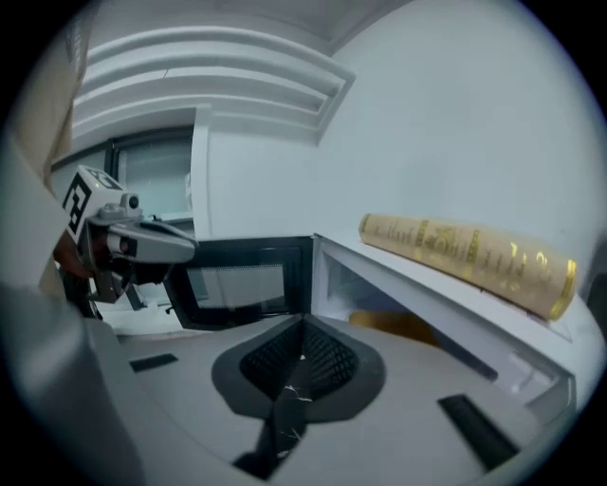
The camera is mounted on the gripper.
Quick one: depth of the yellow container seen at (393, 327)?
0.231 meters
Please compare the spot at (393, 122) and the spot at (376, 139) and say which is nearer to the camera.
the spot at (393, 122)
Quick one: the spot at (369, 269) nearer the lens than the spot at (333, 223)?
yes
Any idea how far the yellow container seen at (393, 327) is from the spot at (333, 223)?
0.979 meters
